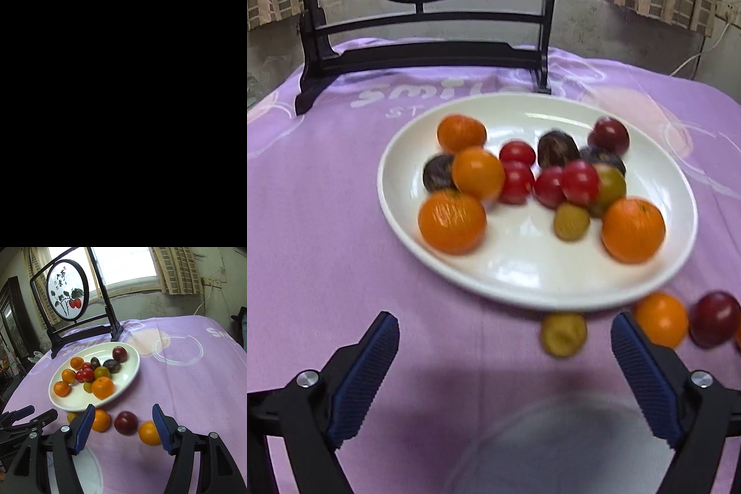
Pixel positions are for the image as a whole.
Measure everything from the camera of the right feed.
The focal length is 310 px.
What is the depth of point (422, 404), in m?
0.14
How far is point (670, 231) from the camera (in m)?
0.21
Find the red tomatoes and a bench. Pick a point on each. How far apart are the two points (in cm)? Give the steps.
Red tomatoes: pixel (578, 180), depth ≈ 19.2 cm
Bench: pixel (256, 231), depth ≈ 20.5 cm
Gap in the image plane ≈ 26.3 cm
Depth gap = 20.5 − 19.2 = 1.3 cm
Straight-line distance = √(gap in the image plane² + depth gap²) = √(26.3² + 1.3²) = 26.3 cm
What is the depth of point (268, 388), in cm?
13.1
